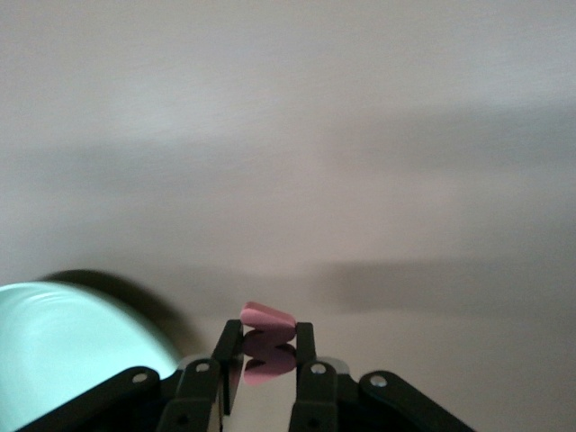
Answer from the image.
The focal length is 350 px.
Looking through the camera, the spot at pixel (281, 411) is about 252 mm away.
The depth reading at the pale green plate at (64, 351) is 265 mm.
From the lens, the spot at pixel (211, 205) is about 220 mm away.
